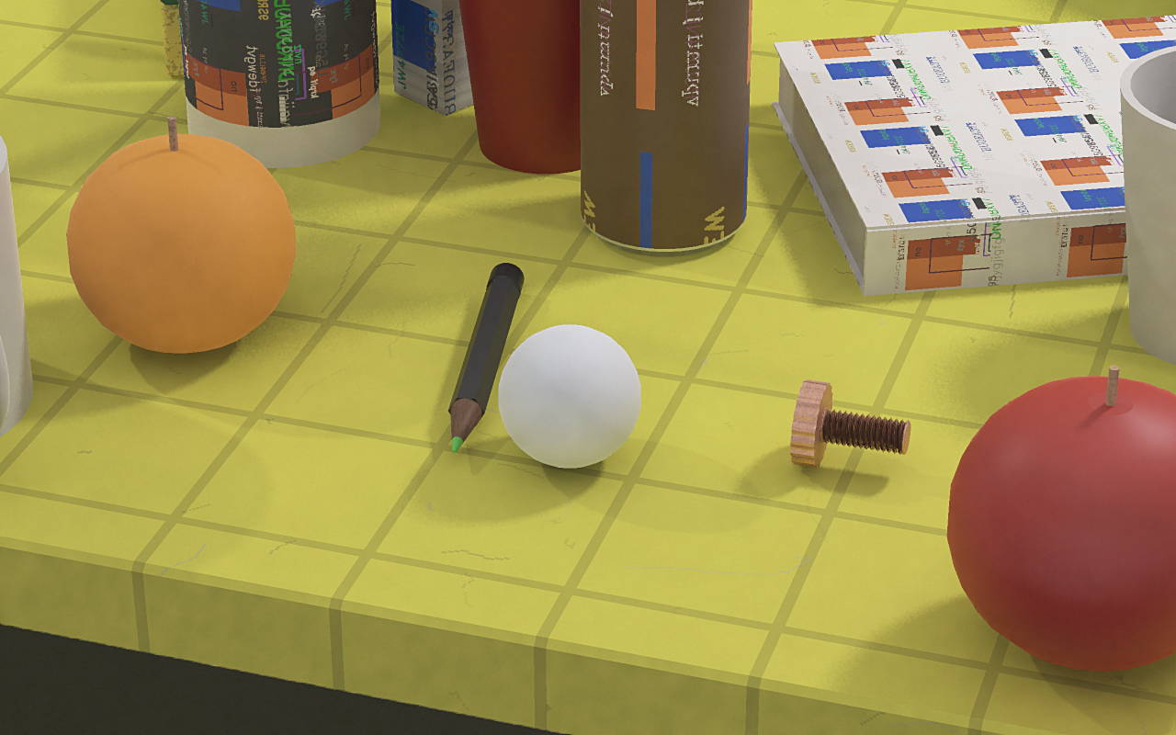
Estimate the camera's range to the ball @ (x=570, y=396). (Unit: mm) Digits only.
821

is the spot at pixel (x=137, y=336) nearer to camera compared to the spot at pixel (x=115, y=656)
yes

Tell me how far into the scene the bolt @ (x=838, y=427) sits, measured from the camera. (Unit: mm) Digits only.
838

I want to know how far the spot at pixel (x=319, y=142) is from the bolt @ (x=838, y=427). (Unit: mm) Digits only.
248

Less than 500 millimeters between the lens and the pencil @ (x=484, y=351)?
no

Estimate the camera's range to the spot at pixel (x=1066, y=387). (Unit: mm) Digits only.
752

What's the z-distance of the spot at pixel (x=238, y=315) from the camera, in mm? Digits only.
878

If I drew a straight line from the ball @ (x=570, y=396) to the pencil @ (x=484, y=351), how long would it be, in mm? Digits only.
67

